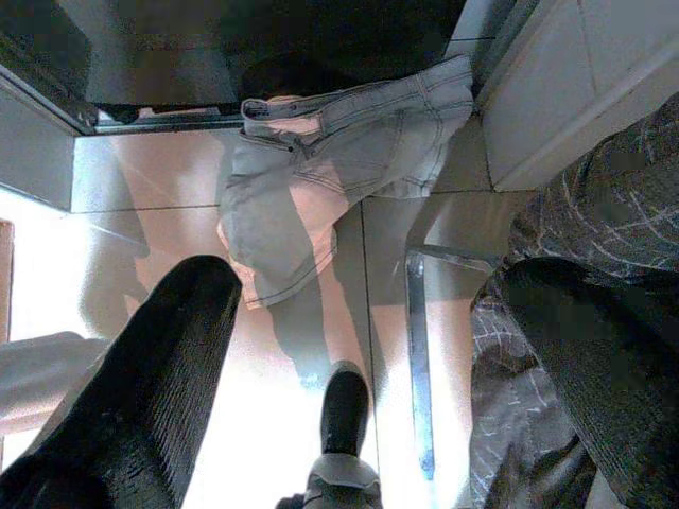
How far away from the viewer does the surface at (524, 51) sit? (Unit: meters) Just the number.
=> 0.516
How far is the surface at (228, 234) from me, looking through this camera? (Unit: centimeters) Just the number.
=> 60.5
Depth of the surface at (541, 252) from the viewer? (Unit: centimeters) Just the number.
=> 23.9
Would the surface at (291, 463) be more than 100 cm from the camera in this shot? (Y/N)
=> N.
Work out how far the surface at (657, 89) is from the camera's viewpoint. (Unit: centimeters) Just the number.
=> 34.1
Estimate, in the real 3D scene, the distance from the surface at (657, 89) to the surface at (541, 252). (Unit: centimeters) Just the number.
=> 21.7
